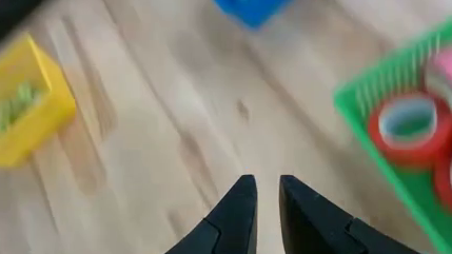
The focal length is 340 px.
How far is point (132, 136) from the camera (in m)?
0.400
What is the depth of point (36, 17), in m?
0.533
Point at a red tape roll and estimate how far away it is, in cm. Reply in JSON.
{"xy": [415, 151], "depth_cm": 24.6}
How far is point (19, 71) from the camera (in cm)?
46.0
